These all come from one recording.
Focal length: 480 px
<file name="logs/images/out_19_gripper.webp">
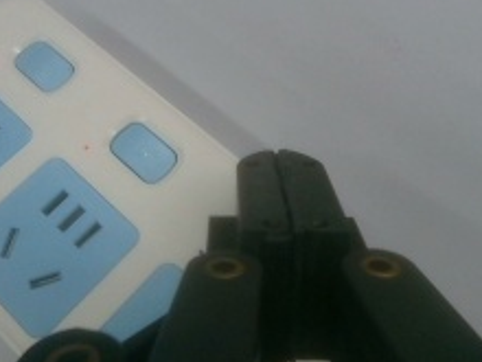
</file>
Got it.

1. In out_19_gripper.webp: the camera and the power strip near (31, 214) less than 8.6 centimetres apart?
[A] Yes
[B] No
B
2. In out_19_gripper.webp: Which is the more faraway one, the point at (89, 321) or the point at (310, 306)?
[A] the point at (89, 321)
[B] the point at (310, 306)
A
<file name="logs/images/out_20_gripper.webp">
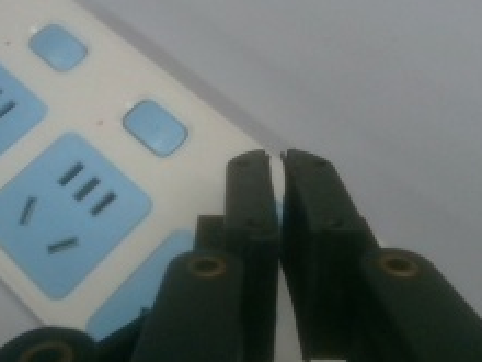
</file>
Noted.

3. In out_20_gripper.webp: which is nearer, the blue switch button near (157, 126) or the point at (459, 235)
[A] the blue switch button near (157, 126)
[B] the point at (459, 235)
A
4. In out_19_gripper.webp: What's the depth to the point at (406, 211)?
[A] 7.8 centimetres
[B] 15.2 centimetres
B
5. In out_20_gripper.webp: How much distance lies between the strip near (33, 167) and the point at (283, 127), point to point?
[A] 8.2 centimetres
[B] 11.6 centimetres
A
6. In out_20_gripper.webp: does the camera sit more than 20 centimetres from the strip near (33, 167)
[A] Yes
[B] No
B
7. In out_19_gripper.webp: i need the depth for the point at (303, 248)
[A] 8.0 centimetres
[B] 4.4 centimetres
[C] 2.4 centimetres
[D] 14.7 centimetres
A
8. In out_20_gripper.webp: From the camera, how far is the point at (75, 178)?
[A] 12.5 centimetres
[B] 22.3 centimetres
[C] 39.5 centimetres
A
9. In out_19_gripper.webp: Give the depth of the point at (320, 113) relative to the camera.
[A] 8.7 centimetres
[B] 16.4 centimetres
B
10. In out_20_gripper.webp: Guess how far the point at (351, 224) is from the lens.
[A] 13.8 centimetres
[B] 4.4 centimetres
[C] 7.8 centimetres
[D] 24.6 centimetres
C
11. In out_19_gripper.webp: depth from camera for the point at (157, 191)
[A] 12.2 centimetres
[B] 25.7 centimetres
A
